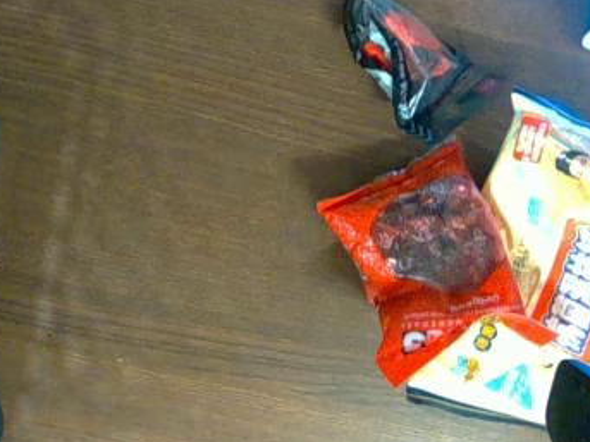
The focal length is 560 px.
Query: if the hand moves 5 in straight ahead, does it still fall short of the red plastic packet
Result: yes
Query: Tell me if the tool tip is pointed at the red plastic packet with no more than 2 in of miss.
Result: no
